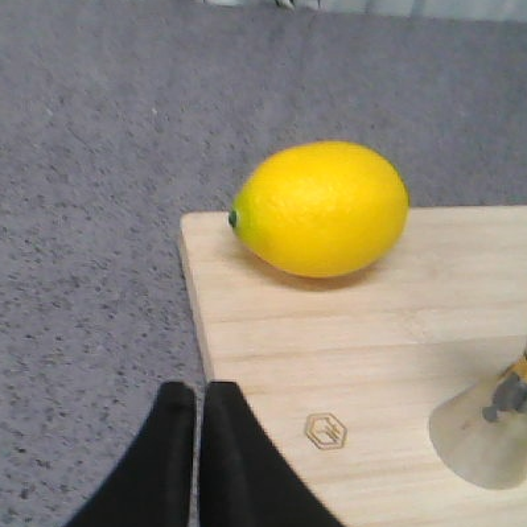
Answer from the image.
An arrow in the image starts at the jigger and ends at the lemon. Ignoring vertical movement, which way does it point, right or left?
left
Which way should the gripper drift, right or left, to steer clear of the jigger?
left
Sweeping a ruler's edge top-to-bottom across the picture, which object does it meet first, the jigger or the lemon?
the lemon
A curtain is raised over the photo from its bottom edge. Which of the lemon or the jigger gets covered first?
the jigger
